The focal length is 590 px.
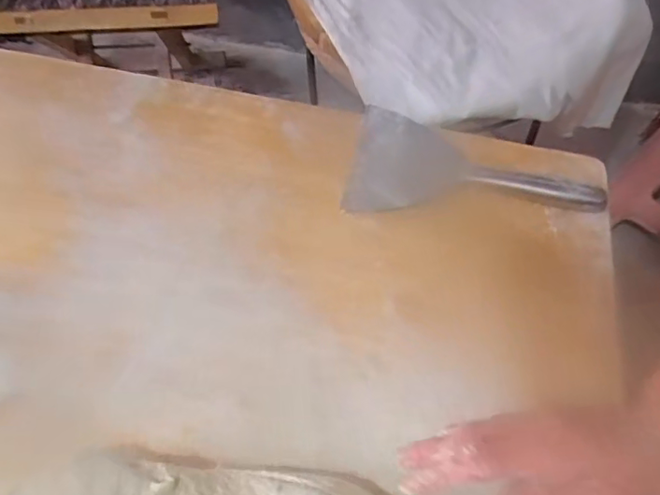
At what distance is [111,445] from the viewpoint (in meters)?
0.394

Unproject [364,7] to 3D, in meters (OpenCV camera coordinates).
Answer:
(0.040, -0.281, 0.690)

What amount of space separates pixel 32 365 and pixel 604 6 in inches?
29.69

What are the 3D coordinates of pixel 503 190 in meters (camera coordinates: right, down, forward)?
(0.157, -0.052, 0.532)

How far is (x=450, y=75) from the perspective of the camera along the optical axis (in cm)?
65.9

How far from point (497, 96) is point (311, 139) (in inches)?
9.19

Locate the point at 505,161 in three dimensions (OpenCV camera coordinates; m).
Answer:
(0.162, -0.080, 0.546)

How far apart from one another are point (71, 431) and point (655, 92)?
48.10 inches

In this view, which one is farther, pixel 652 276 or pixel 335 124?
pixel 652 276

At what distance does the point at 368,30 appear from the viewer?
0.679 metres

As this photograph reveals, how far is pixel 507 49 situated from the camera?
68.6 cm

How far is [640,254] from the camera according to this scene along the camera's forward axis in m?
1.019

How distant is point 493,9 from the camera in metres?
0.724

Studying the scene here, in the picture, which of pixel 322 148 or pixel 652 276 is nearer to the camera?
pixel 322 148

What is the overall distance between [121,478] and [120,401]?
3.27 inches

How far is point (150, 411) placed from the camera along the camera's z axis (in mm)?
412

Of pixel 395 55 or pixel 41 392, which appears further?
pixel 395 55

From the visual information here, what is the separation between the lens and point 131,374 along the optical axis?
1.369 feet

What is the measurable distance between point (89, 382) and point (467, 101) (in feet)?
1.525

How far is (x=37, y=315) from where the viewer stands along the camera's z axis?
426 mm

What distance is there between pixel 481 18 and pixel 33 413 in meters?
0.629

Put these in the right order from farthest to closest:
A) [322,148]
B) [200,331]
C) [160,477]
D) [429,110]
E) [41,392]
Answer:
1. [429,110]
2. [322,148]
3. [200,331]
4. [41,392]
5. [160,477]

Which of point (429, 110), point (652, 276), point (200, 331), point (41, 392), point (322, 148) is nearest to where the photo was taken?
point (41, 392)
